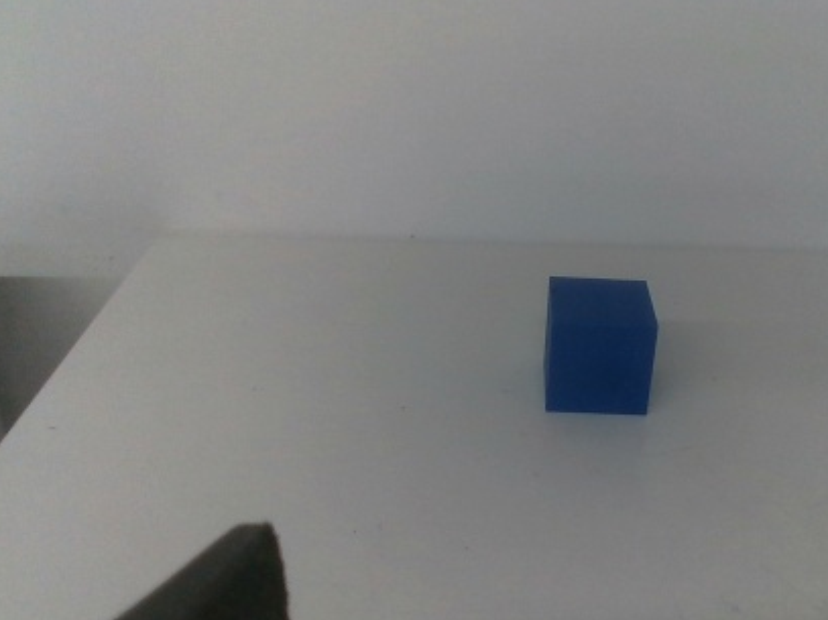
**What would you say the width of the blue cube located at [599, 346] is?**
The physical width of the blue cube located at [599, 346] comes out to 5.2cm.

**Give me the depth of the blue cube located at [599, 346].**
From the viewpoint of this photo, the blue cube located at [599, 346] is 44.0cm away.

